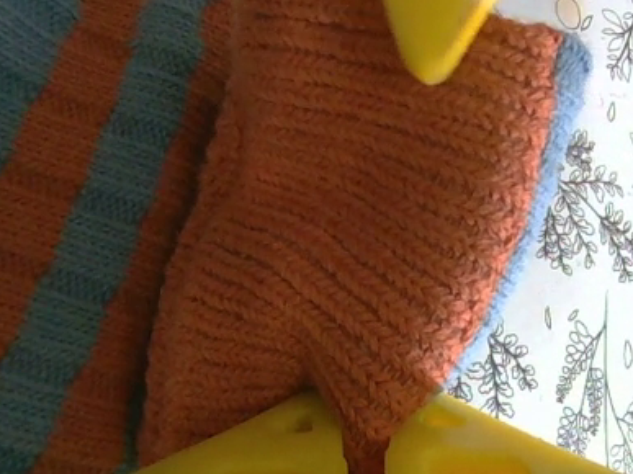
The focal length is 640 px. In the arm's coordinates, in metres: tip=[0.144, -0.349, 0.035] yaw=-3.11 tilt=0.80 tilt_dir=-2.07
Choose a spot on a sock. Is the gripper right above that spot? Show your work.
Sock: pixel (350, 239)
Going straight down, the gripper lands at: (325, 412)
Gap right in the picture ~ -0.010 m, ignoring height (the point only appears right of the landing spot because of the viewpoint)
Gap up in the picture ~ 0.024 m
Picture right, in the arm's axes = (cos(yaw), sin(yaw)) = (cos(-3.11), sin(-3.11)) = (-1.000, -0.032)
Picture up, in the arm's axes = (-sin(yaw), cos(yaw)) = (0.032, -1.000)
Move = gap right * picture right + gap up * picture up = -0.010 * (-1.000, -0.032) + 0.024 * (0.032, -1.000) = (0.011, -0.024) m
Target = tip + move = (0.144, -0.349) + (0.011, -0.024) = (0.155, -0.373) m
Length of the move = sqrt(0.011**2 + (-0.024)**2) = 0.026 m
Lined up (within 0.02 m)? 0.026 >= 0.02, so no
